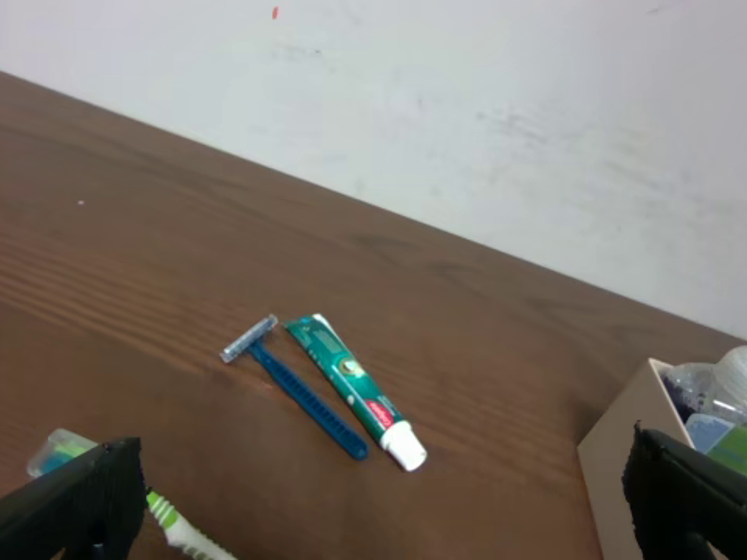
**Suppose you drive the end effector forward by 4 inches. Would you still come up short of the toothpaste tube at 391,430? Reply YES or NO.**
YES

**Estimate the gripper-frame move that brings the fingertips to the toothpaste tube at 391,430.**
right 0.4 inches, down 5.6 inches, forward 6.5 inches

